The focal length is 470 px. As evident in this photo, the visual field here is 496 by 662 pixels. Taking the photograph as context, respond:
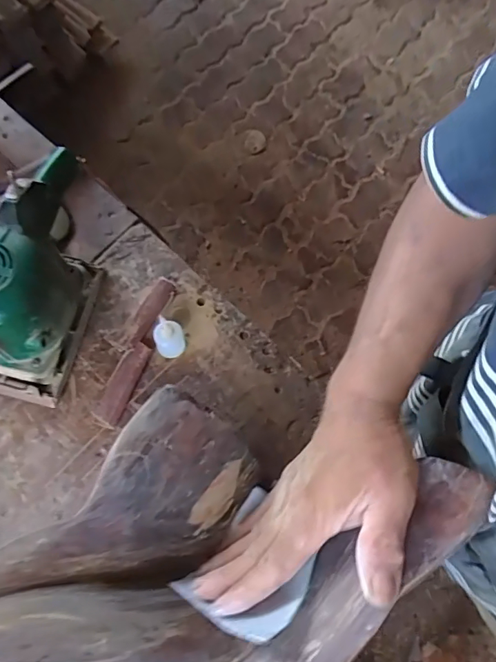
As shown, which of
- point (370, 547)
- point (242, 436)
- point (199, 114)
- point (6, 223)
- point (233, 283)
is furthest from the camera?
point (199, 114)

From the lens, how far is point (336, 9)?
188.9 cm

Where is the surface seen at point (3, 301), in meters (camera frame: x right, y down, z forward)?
(-0.261, -0.029, 0.496)

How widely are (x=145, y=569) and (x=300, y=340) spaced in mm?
1116

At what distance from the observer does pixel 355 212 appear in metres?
1.588

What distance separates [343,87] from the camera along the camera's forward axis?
1.748m

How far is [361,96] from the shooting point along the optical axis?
1.748 m

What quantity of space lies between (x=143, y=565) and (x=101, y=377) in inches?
13.80

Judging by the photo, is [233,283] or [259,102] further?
[259,102]

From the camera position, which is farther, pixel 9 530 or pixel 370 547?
pixel 9 530

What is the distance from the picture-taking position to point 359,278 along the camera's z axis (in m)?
1.481

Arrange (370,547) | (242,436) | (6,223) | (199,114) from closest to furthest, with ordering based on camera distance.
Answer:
(370,547) → (6,223) → (242,436) → (199,114)

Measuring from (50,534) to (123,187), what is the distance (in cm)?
147.2

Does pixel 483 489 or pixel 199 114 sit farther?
pixel 199 114

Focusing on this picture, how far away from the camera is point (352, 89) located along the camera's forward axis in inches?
68.91

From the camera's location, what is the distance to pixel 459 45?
1836mm

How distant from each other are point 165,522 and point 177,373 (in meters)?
0.316

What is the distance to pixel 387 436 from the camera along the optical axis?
0.304m

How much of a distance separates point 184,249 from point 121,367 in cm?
94.9

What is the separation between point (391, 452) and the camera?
11.66 inches

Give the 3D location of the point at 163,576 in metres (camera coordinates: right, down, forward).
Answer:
(-0.064, 0.186, 0.331)

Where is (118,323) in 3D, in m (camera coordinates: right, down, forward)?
(-0.184, -0.008, 0.663)

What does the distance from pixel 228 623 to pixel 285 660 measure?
42 mm
